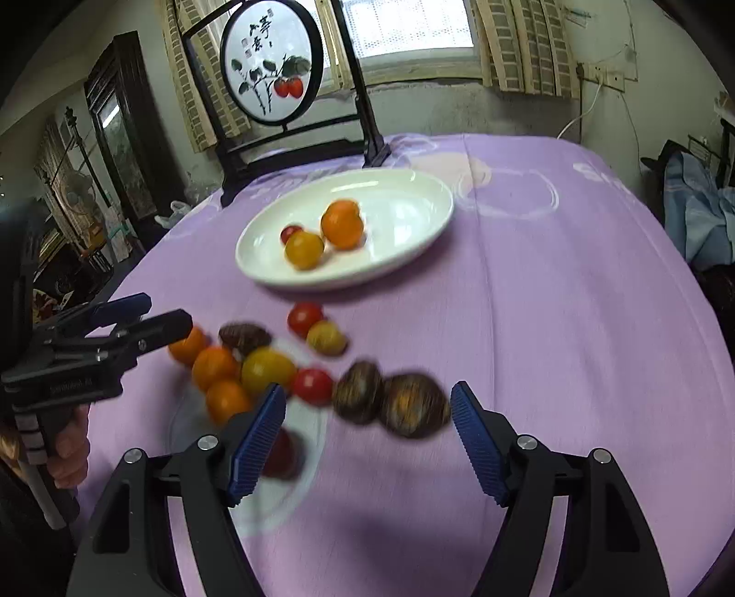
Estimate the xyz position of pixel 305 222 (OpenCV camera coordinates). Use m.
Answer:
(-0.085, -0.121, 0.362)

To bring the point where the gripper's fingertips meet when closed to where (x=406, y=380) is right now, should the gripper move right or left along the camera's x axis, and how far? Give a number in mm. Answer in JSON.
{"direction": "right", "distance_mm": 21}

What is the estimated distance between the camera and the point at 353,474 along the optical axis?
0.492 feet

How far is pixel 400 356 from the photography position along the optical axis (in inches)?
7.96

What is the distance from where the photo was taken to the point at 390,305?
0.237m

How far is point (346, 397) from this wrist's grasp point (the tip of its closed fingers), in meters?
0.031

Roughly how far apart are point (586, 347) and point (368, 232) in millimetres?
249

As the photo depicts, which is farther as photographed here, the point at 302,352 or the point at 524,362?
the point at 302,352

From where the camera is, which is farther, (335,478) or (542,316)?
(542,316)

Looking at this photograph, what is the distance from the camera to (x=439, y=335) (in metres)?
0.206

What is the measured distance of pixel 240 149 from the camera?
0.506 metres

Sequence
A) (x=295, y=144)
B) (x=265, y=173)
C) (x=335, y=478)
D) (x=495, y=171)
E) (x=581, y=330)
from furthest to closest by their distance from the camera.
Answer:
(x=295, y=144)
(x=265, y=173)
(x=495, y=171)
(x=581, y=330)
(x=335, y=478)

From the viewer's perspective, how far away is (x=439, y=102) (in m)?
0.816

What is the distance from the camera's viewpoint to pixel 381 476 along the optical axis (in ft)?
0.480

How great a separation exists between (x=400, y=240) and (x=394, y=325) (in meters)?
0.108

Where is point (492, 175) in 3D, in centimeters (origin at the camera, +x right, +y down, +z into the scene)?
(17.9, -19.9, 34.7)

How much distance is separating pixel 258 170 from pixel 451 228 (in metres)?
0.479

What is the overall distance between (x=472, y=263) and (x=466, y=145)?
1.106 feet

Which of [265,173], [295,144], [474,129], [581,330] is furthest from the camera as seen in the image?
[295,144]

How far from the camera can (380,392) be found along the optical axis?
157mm

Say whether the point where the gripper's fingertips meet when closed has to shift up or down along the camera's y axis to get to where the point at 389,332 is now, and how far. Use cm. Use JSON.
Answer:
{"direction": "up", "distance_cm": 2.1}

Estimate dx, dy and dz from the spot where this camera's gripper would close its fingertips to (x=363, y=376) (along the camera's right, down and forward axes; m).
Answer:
(-0.004, -0.001, 0.026)

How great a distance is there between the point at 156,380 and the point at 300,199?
310mm

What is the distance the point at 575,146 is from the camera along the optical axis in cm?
38.6

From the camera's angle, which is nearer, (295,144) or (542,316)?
(542,316)

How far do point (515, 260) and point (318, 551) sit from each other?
10.80 inches

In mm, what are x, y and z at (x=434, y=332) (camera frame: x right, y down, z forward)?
(49, 15, 209)
